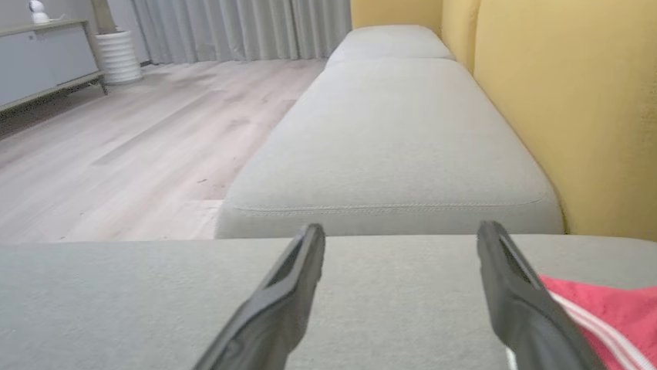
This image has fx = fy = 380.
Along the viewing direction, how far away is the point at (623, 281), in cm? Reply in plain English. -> Approximately 32 centimeters.
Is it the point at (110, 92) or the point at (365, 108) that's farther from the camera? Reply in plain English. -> That would be the point at (110, 92).
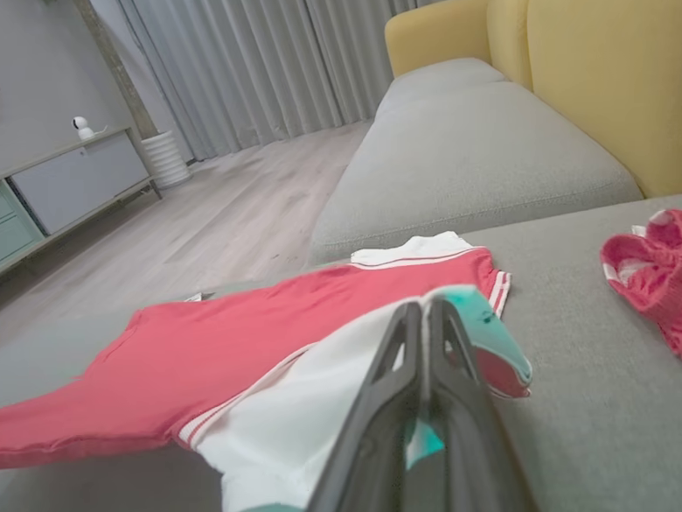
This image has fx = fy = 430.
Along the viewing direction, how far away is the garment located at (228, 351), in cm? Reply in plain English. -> Approximately 39 centimeters.
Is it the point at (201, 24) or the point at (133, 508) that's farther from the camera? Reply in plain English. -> That would be the point at (201, 24).
